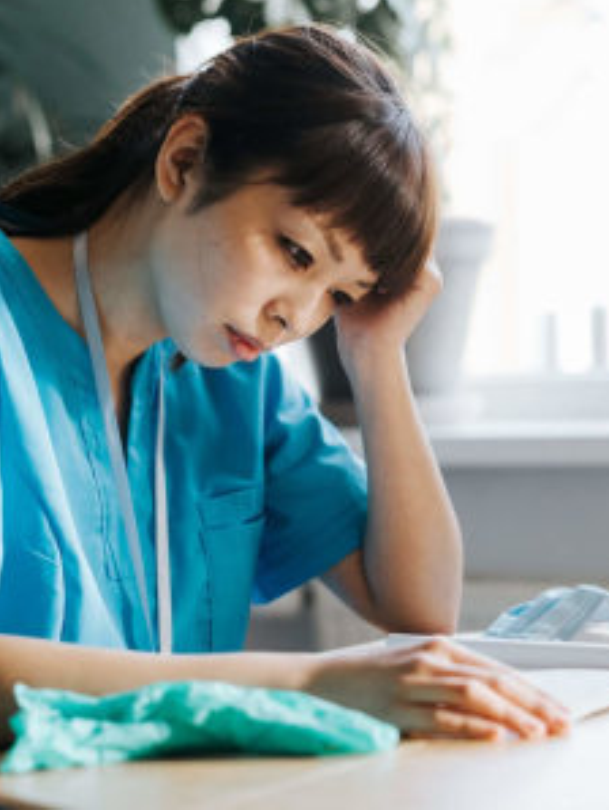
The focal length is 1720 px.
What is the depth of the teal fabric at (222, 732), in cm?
87.1
